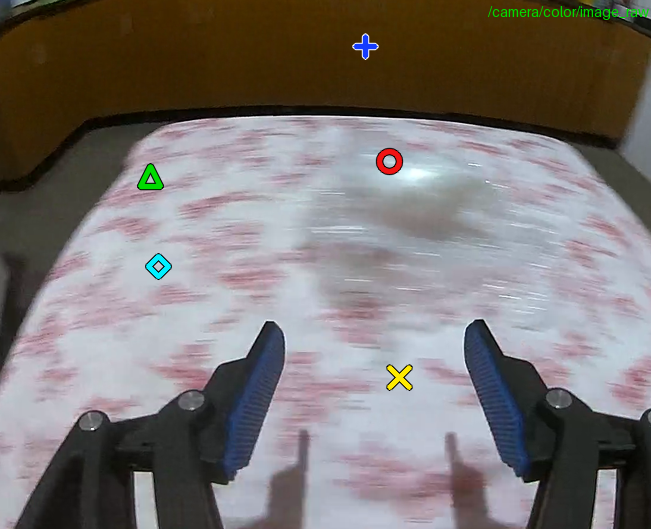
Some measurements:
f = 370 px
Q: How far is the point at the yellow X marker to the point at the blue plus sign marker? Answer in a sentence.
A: The real-world distance between the point at the yellow X marker and the point at the blue plus sign marker is approximately 152.2 cm.
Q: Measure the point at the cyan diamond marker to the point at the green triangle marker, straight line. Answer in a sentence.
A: The distance from the point at the cyan diamond marker to the point at the green triangle marker is 13.5 cm.
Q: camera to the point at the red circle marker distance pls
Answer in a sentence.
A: The point at the red circle marker appears at a camera distance of 33.7 cm.
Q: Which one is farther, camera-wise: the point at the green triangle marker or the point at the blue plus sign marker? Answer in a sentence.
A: Of the point at the green triangle marker and the point at the blue plus sign marker, the one with the larger depth is the point at the blue plus sign marker.
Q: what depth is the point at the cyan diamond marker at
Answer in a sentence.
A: The depth of the point at the cyan diamond marker is 24.1 cm.
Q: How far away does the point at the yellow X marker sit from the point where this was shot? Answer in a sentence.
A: From where the picture was taken, the point at the yellow X marker is about 18.4 cm away.
